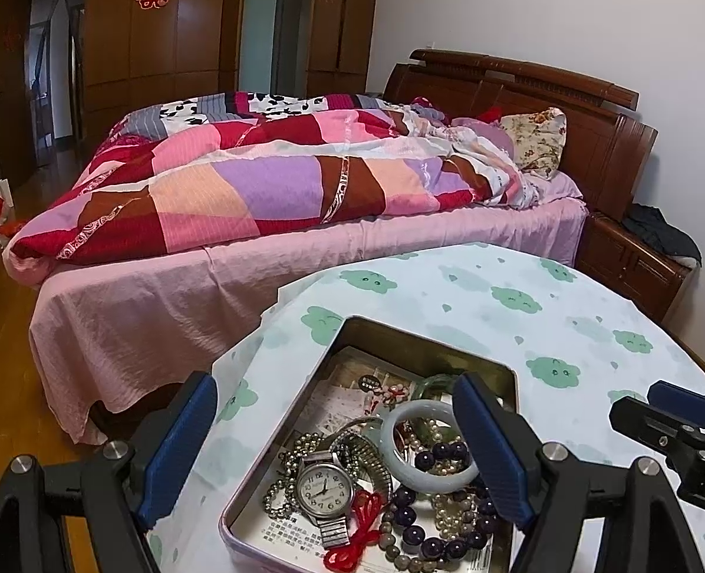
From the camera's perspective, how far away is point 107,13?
1.73 m

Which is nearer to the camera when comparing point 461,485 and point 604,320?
point 461,485

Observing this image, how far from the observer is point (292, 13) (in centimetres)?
277.3

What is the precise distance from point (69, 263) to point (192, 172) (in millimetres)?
352

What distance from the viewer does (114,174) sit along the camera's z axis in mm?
871

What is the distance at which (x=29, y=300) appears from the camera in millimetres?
1117

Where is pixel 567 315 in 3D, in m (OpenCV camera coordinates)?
(0.279, 0.039, 0.409)

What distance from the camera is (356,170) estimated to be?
0.94 metres

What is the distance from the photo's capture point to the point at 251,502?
0.602 feet

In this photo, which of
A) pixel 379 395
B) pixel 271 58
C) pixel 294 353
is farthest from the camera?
pixel 271 58

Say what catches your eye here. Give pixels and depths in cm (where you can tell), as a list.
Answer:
- bed [271, 180]: 80.0 cm
- pink metal tin [263, 466]
- pale jade bangle [427, 454]
- red cord [359, 533]
- silver wristwatch [325, 489]: 18.9 cm

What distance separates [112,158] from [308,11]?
250.6 centimetres

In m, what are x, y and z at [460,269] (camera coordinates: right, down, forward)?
(0.143, -0.023, 0.469)

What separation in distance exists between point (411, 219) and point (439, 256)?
50.9 cm

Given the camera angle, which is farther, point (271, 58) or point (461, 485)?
point (271, 58)

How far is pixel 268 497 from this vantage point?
189 mm

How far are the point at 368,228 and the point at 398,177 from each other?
0.701 ft

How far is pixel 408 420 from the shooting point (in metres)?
0.24
